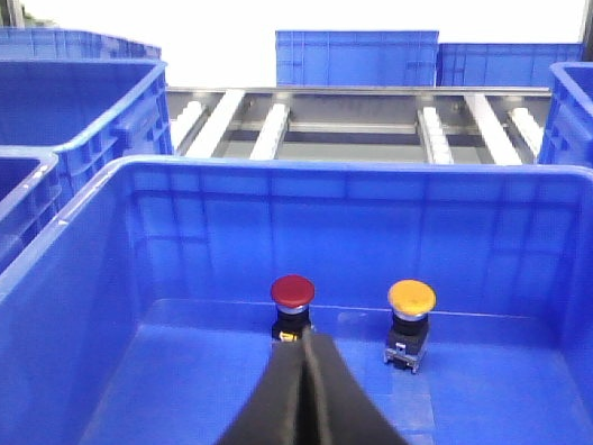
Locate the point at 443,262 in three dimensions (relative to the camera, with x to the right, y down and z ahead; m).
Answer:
(0.138, 0.038, 0.523)

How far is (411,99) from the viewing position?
3.695ft

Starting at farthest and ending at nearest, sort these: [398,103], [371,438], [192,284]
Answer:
[398,103] → [192,284] → [371,438]

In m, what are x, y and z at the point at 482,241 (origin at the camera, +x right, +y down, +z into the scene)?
(0.170, 0.017, 0.508)

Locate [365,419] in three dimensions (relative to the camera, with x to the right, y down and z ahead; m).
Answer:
(0.010, 0.029, 0.081)

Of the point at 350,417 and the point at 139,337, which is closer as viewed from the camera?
the point at 350,417

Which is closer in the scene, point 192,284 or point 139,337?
point 139,337

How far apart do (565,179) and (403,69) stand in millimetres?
1061

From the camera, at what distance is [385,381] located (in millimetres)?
492

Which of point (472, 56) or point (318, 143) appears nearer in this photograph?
point (318, 143)

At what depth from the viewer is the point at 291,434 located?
7.8 centimetres

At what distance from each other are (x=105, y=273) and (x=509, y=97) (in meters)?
0.911

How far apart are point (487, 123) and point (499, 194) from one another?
554 millimetres

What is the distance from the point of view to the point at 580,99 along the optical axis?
0.639 meters

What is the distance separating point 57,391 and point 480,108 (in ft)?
2.968

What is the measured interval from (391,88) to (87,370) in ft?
2.904

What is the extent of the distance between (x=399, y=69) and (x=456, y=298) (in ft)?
3.431

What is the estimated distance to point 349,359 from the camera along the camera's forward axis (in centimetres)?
51.4

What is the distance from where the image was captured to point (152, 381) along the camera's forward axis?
48.9 centimetres

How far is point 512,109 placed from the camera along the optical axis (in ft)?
3.592

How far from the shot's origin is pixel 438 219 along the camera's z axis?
0.500m

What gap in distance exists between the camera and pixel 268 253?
21.19 inches

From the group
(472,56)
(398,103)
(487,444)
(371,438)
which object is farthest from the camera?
(472,56)
